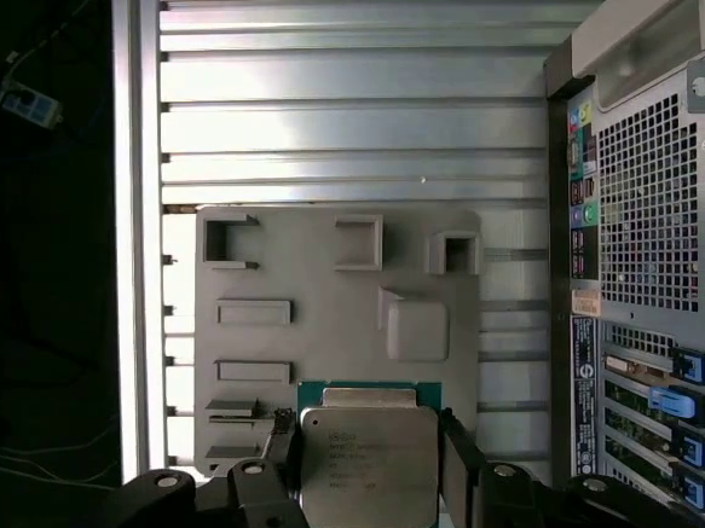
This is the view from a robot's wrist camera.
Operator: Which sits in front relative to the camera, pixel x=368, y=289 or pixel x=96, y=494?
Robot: The closer one is pixel x=368, y=289.
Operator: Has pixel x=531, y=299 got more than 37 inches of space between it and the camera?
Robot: No.
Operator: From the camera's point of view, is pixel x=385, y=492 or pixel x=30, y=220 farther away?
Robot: My answer is pixel x=30, y=220.
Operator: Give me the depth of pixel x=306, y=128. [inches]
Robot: I'd say 14.7 inches.
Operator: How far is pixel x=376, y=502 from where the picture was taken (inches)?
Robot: Looks like 5.7 inches.
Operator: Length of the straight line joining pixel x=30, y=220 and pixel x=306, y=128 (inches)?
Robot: Somewhere around 43.6 inches.
